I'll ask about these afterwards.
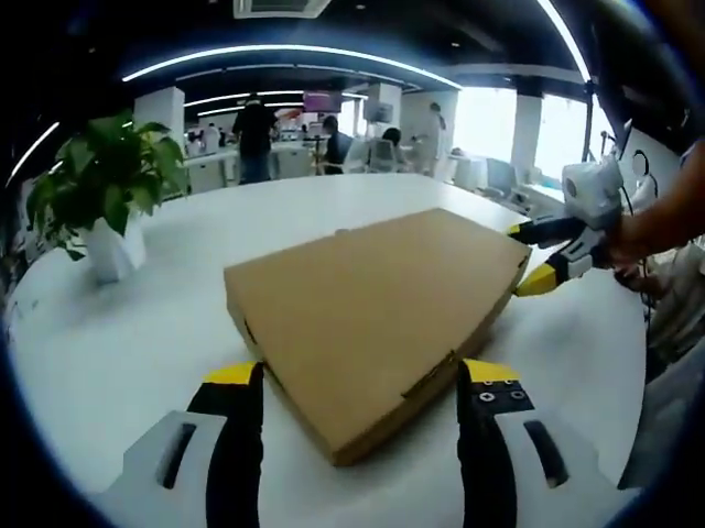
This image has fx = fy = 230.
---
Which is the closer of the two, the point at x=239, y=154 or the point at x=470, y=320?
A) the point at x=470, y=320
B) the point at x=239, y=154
A) the point at x=470, y=320
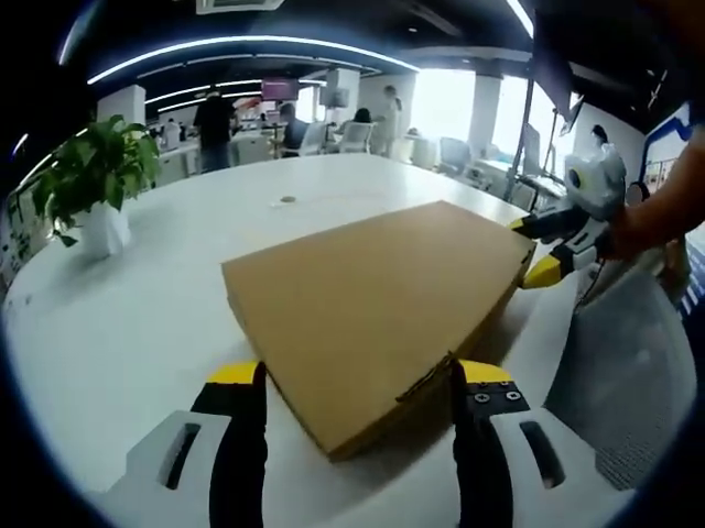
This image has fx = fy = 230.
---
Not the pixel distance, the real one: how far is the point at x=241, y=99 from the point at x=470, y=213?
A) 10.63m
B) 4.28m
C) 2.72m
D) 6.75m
D) 6.75m
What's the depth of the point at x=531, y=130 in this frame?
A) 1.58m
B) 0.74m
B) 0.74m
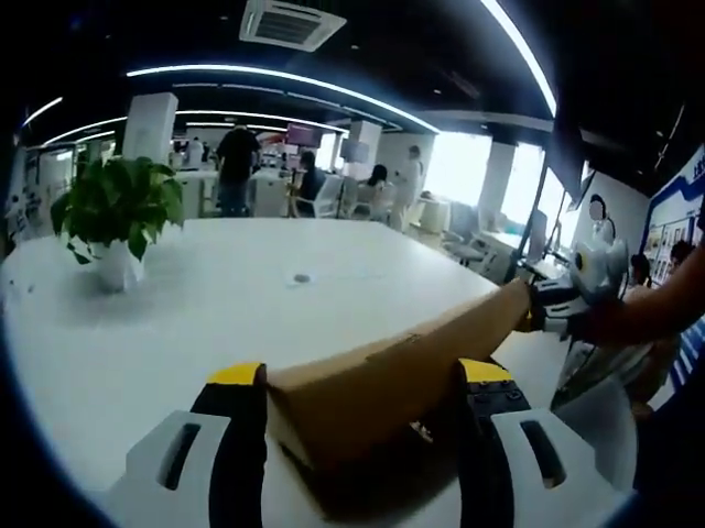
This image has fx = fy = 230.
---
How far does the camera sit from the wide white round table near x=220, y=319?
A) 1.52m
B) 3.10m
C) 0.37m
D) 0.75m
C) 0.37m
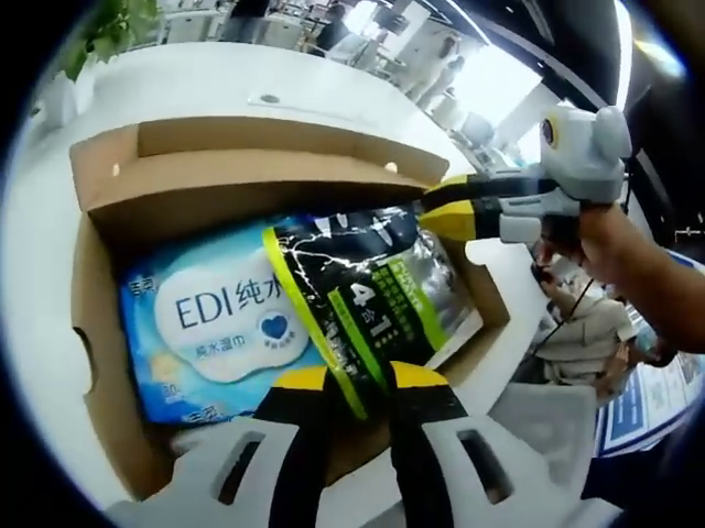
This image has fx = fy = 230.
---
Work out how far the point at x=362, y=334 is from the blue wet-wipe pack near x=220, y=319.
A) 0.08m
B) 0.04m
A) 0.08m
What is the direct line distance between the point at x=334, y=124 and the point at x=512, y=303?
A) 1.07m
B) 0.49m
B) 0.49m
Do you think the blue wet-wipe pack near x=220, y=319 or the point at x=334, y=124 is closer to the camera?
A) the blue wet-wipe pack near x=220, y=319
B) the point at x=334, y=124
A) the blue wet-wipe pack near x=220, y=319
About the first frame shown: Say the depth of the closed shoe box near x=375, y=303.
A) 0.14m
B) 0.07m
A) 0.14m
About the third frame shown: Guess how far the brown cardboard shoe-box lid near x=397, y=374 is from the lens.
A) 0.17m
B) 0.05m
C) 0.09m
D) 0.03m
C) 0.09m
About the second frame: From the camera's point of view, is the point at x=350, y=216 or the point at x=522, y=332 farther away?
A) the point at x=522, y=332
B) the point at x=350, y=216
B) the point at x=350, y=216
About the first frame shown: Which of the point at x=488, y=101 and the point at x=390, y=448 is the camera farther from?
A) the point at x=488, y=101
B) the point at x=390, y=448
A) the point at x=488, y=101
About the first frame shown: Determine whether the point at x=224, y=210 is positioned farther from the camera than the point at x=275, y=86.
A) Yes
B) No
B) No
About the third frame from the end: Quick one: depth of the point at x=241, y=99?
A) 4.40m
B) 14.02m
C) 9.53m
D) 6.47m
A) 4.40m
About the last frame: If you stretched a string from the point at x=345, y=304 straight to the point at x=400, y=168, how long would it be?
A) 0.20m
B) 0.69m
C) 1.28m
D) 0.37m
A) 0.20m
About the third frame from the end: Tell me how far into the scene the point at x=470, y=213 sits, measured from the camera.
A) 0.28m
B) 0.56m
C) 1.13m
A) 0.28m
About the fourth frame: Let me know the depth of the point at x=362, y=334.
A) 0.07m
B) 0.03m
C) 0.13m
C) 0.13m
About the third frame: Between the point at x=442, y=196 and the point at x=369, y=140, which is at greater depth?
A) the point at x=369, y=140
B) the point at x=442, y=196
A) the point at x=369, y=140
